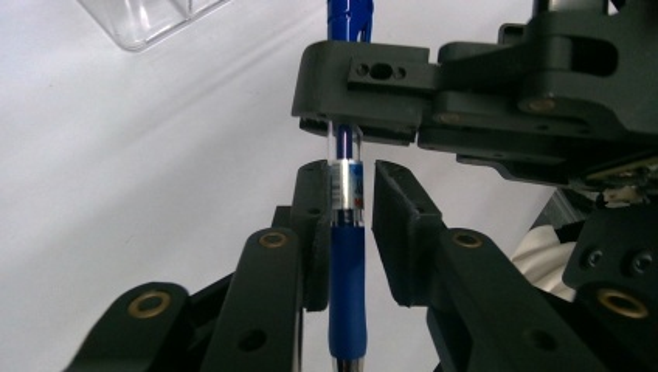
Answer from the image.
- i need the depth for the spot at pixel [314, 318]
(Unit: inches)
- About 8.0 in.
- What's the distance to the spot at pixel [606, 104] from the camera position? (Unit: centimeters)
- About 7.3 cm.
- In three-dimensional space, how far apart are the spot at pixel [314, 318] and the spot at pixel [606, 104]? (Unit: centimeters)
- About 17.7 cm.
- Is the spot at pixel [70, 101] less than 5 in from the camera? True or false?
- False.
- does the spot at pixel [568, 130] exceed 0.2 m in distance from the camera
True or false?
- False.
